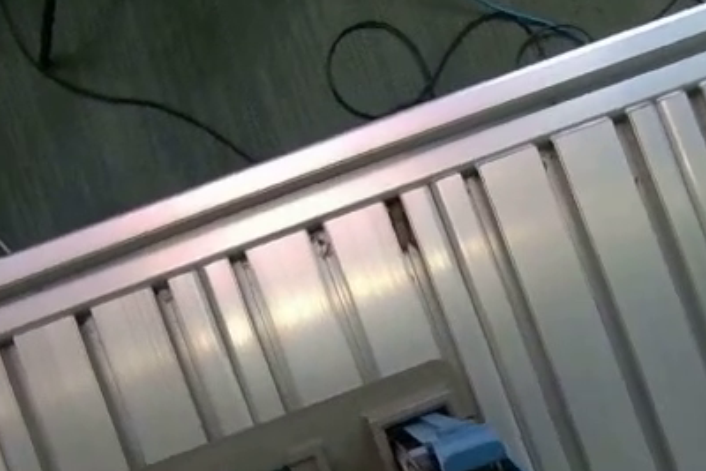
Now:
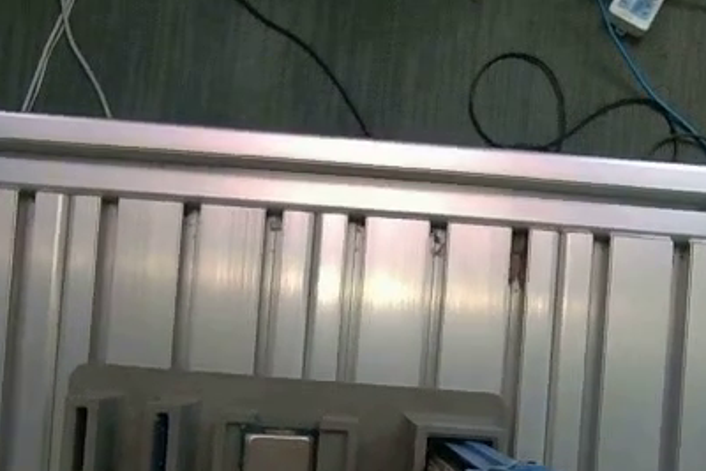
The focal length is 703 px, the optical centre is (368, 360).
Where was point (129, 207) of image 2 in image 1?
[25, 341]
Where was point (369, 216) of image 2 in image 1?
[247, 249]
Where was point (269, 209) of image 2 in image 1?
[153, 285]
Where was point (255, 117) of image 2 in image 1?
[142, 192]
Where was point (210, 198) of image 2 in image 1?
[95, 299]
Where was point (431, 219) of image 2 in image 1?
[305, 227]
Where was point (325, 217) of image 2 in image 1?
[208, 269]
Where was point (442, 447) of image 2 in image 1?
[401, 433]
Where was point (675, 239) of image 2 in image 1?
[536, 143]
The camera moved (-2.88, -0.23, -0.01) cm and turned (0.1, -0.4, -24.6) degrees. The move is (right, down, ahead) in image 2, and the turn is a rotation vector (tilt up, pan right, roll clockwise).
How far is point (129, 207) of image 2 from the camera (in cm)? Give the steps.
Match in image 1: (25, 341)
Lens distortion: small
Corrected for the turn = (25, 341) rotated by (-0.1, 0.4, 24.6) degrees = (70, 203)
Parallax in x = 70 - 129 = -59 px
Pixels from centre = 70 - 368 = -298 px
Depth = (focal length * move right - pixels from centre * move ahead) / parallax = (703 * (-2.88) - (-298) * (-0.01)) / (-59) = (-2024.64 - 2.98) / (-59) = -2027.62 / (-59) = 34.4 cm
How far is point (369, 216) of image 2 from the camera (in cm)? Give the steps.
Match in image 1: (247, 249)
Lens distortion: small
Corrected for the turn = (247, 249) rotated by (-0.1, 0.4, 24.6) degrees = (309, 211)
Parallax in x = 309 - 369 = -60 px
Pixels from centre = 309 - 368 = -59 px
Depth = (focal length * move right - pixels from centre * move ahead) / parallax = (703 * (-2.88) - (-59) * (-0.01)) / (-60) = (-2024.64 - 0.59) / (-60) = -2025.23 / (-60) = 33.8 cm
